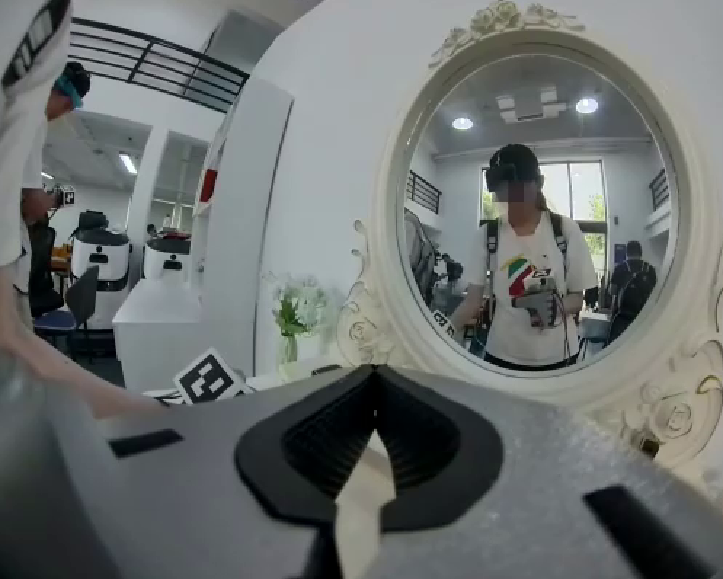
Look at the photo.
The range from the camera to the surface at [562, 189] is 21.9cm.
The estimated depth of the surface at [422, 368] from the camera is 34.6cm.
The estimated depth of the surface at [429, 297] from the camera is 37.1cm.
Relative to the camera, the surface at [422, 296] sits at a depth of 37.9cm.
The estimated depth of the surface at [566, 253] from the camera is 22.4cm.
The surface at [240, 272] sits 90.1cm from the camera.
